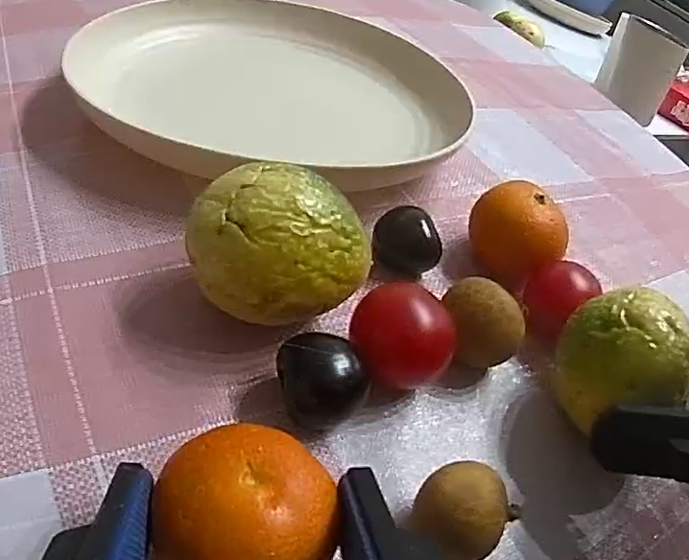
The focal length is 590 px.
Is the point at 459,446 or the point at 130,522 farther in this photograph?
the point at 459,446

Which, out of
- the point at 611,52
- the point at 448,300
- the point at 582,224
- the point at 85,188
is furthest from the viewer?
the point at 611,52

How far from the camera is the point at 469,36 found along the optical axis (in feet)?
1.521

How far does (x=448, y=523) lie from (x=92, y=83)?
24.1 cm

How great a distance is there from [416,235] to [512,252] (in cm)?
3.8

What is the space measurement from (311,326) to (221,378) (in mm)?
35

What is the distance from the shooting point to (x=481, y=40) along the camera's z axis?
0.464m

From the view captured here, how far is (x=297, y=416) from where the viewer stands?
15.0 centimetres

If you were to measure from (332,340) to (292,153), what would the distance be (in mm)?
122

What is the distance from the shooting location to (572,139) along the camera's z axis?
1.158ft

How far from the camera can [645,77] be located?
0.626 metres

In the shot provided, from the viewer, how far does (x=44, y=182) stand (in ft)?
0.686

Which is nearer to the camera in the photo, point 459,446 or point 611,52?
point 459,446

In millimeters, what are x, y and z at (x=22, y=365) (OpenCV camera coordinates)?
(-91, 24, 149)

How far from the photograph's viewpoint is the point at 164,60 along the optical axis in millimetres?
293

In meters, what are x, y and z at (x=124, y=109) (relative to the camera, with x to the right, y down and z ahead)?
(-0.099, -0.080, 0.250)

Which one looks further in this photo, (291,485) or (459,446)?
(459,446)

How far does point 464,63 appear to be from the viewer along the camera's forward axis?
0.405 m

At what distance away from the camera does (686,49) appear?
0.589 meters

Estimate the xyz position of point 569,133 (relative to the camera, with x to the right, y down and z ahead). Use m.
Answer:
(0.149, -0.096, 0.359)

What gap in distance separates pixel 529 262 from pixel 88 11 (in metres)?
0.332

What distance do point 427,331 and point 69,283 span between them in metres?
0.113

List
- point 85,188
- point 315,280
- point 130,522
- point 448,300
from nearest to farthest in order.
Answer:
point 130,522 → point 315,280 → point 448,300 → point 85,188
